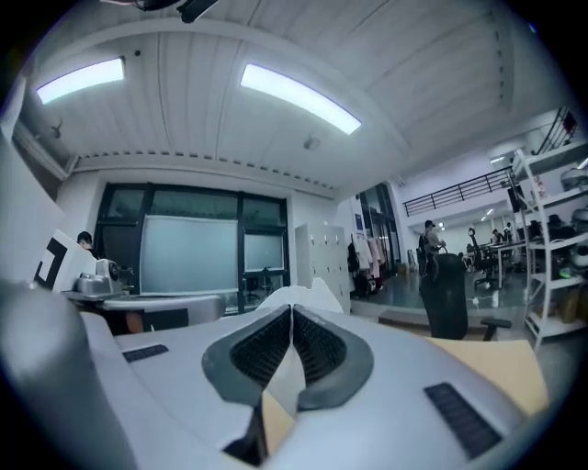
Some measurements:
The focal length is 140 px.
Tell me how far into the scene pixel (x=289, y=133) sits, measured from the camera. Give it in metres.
roughly 1.59 m
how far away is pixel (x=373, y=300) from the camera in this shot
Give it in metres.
roughly 2.51 m
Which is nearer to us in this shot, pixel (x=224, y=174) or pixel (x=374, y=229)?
pixel (x=224, y=174)
